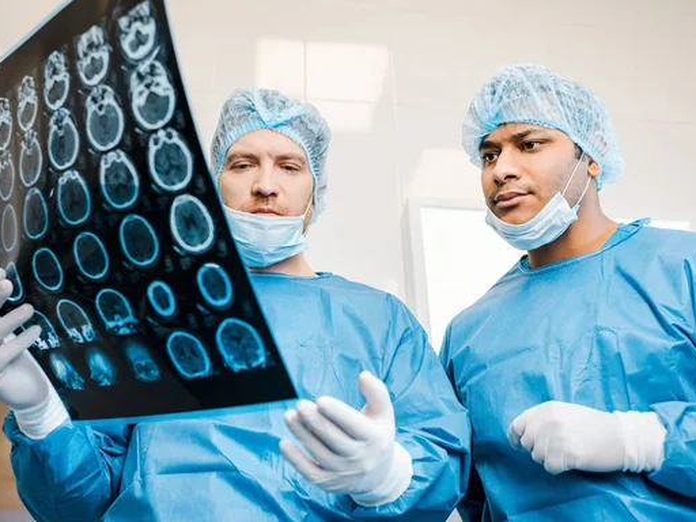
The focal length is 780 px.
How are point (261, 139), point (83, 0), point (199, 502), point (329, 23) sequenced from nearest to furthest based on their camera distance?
1. point (83, 0)
2. point (199, 502)
3. point (261, 139)
4. point (329, 23)

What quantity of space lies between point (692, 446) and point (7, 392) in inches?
41.8

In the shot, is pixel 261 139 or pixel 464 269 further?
pixel 464 269

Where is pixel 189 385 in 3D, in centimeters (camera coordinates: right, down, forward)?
(-21, 17, 105)

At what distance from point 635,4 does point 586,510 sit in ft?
7.21

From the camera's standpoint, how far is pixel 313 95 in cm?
247

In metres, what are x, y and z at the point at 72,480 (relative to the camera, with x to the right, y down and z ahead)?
(-0.45, 0.36, 1.30)

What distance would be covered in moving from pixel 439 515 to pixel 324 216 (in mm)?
1146

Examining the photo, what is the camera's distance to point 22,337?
120 centimetres

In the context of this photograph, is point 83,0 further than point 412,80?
No

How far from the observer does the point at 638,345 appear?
1.37m

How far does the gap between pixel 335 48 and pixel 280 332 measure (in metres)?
1.37

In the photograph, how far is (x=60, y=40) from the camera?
3.55 ft

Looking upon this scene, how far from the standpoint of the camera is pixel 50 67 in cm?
110

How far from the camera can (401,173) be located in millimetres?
2371

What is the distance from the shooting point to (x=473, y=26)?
8.88ft

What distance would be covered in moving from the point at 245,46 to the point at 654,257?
1.54 m

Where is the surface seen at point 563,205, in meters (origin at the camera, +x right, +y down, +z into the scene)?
(0.44, -0.11, 1.58)

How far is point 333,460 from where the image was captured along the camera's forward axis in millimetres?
1092

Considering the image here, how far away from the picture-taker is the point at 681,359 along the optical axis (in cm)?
136

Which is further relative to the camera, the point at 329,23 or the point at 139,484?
the point at 329,23

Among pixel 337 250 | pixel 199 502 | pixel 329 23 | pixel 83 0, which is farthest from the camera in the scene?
pixel 329 23

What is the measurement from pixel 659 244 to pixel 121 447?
1.09m
